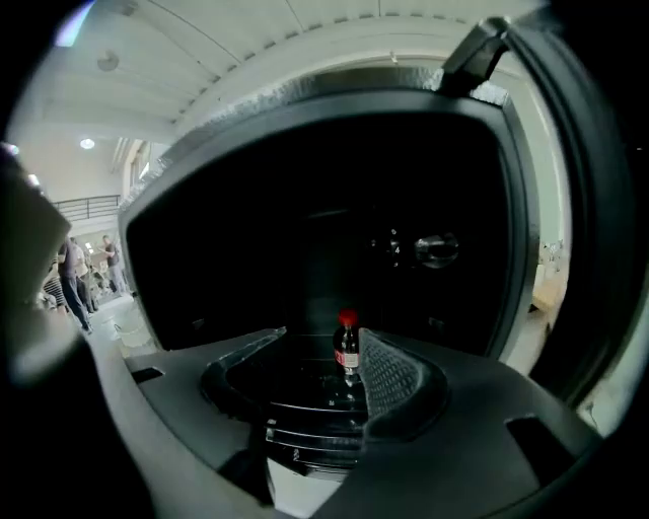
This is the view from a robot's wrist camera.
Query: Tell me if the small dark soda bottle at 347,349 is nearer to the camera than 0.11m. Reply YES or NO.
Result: NO
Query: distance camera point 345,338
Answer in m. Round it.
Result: 0.23
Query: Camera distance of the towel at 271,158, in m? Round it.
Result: can't see any towel
